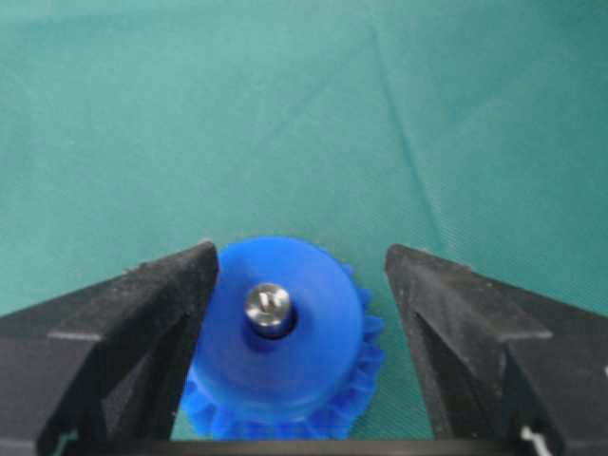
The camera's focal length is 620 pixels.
the spot at pixel <180, 219> depth value:
23.4cm.
shaft (x, y):
<268, 304>
